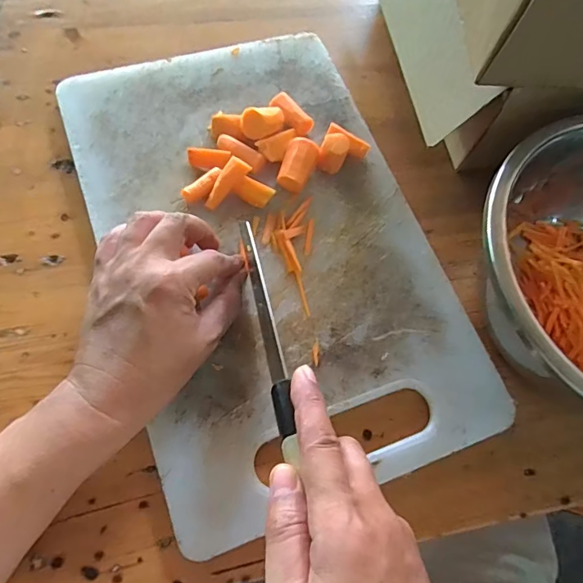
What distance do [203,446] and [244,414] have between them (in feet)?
0.111

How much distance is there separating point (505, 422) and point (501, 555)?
23.5 centimetres

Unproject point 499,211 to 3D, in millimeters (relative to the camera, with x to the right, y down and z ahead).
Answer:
(135, -52, 315)

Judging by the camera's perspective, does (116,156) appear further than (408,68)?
No

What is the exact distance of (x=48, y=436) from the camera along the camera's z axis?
269 mm

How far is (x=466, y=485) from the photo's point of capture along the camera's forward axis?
0.339 metres

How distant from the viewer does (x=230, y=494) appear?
0.312m

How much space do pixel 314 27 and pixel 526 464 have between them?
45.0cm

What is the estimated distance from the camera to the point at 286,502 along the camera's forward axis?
233 millimetres

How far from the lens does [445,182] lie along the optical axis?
0.442 m

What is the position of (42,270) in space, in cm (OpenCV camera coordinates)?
(-19.0, -1.6, 36.9)

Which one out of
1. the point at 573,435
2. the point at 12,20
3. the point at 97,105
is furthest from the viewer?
the point at 12,20

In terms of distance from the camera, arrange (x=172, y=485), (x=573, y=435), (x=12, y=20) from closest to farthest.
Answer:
(x=172, y=485)
(x=573, y=435)
(x=12, y=20)

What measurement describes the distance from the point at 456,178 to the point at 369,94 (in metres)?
0.120

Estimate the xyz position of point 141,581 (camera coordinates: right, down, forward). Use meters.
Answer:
(-0.092, 0.179, 0.297)

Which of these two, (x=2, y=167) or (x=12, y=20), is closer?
(x=2, y=167)

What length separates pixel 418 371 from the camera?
35.7 cm

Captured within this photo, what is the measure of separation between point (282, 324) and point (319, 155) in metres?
0.143

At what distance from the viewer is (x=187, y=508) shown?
0.999 ft

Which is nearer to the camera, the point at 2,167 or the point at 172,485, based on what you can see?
the point at 172,485

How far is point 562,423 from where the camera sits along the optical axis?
368mm

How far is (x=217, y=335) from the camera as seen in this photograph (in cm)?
32.1

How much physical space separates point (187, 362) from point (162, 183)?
0.552 feet
